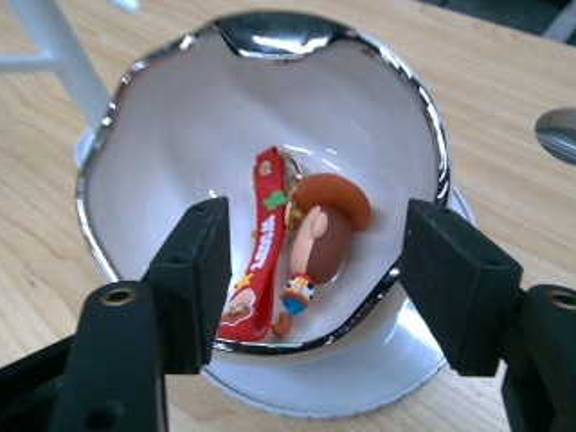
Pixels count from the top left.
When the silver-rimmed bowl at 155,135 and pixel 573,92 are compared by distance to the camera, the closer is the silver-rimmed bowl at 155,135.
When pixel 229,357 and the cowboy keychain at 301,247 are compared by distance to the camera, the closer is pixel 229,357.
When pixel 31,238 and pixel 562,47 are compared by distance to the camera, the closer is pixel 31,238.
The cowboy keychain at 301,247 and pixel 229,357 are 56 mm apart.
Seen from the camera, pixel 69,53 lies at a depth of 190 mm.
